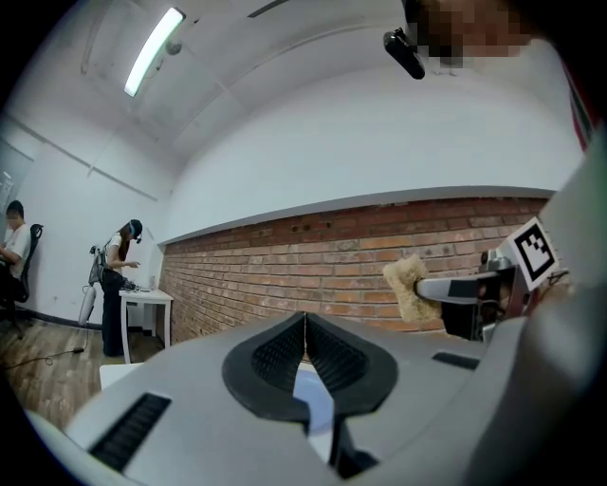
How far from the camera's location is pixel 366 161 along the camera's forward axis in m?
0.57

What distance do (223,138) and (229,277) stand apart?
1827 mm

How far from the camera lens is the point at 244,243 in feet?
3.08

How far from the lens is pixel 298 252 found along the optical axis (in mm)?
745

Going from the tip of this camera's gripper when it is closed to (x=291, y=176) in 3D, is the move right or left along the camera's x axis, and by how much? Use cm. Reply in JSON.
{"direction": "left", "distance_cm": 6.5}

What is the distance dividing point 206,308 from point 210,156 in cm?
177.7

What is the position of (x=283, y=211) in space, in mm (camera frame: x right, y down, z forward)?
(-95, -161, 706)

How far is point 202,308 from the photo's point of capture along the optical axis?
3.194ft

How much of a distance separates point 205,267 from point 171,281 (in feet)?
2.97

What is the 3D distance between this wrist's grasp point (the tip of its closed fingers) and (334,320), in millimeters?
22

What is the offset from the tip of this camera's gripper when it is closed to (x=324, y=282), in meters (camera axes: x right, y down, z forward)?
(0.096, 0.127, 0.531)

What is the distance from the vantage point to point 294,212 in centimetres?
71.2

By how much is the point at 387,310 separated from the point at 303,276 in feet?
1.33

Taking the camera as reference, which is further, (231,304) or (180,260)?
(180,260)

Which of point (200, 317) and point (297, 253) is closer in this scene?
point (297, 253)

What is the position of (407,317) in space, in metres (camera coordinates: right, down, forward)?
(0.128, 0.090, 0.140)

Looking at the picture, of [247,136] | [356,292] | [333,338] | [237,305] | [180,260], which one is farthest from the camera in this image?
[180,260]

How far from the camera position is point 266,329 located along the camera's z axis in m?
0.08

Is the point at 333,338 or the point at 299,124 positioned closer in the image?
the point at 333,338

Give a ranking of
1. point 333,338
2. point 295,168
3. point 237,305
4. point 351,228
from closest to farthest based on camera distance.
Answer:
point 333,338 → point 351,228 → point 295,168 → point 237,305

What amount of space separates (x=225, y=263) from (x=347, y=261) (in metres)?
0.85

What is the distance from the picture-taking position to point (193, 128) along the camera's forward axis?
1564 millimetres

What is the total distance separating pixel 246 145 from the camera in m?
1.10

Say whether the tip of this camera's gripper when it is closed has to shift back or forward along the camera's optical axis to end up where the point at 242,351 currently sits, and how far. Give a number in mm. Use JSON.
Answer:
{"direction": "back", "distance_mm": 58}

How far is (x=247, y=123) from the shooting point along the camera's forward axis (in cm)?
131.8

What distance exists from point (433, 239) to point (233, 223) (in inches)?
42.72

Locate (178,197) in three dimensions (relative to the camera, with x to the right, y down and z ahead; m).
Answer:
(-1.749, -0.643, 1.620)
